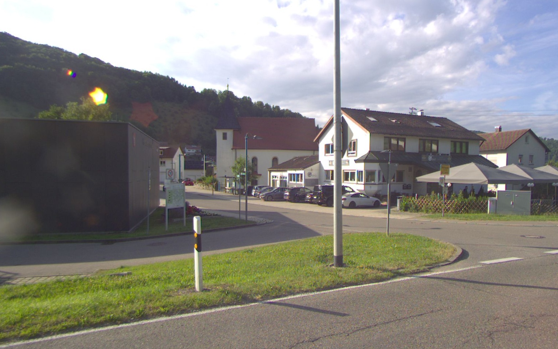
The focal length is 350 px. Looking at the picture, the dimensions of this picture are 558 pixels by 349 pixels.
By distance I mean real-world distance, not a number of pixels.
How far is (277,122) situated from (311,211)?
46.9 m

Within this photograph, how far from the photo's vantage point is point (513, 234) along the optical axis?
12.6m

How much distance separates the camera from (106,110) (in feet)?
185

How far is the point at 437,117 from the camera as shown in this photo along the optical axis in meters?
45.1

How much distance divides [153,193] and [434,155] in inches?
1107

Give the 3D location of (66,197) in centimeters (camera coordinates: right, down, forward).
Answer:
(-1108, 115, 1839)

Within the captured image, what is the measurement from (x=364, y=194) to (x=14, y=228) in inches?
1017

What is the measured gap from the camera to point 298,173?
4492cm

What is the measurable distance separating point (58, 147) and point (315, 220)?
1389 cm

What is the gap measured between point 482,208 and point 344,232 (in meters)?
15.7

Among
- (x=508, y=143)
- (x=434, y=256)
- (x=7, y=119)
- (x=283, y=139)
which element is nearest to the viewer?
(x=434, y=256)

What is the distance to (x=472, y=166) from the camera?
1045 inches

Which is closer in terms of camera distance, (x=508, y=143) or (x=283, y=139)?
(x=508, y=143)

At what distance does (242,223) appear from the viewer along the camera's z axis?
1871 cm

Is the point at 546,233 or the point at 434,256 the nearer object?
the point at 434,256

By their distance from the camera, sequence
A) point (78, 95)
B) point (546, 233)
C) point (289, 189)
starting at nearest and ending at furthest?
point (546, 233)
point (289, 189)
point (78, 95)

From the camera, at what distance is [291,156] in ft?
184

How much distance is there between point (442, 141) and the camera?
129 ft

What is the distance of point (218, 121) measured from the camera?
6986 centimetres

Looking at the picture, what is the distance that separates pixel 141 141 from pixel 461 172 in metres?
23.2

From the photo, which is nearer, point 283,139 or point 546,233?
point 546,233

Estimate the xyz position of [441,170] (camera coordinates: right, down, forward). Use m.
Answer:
(10.53, -0.22, 22.73)

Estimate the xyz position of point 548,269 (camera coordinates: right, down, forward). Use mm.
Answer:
(5290, 1784, 6779)
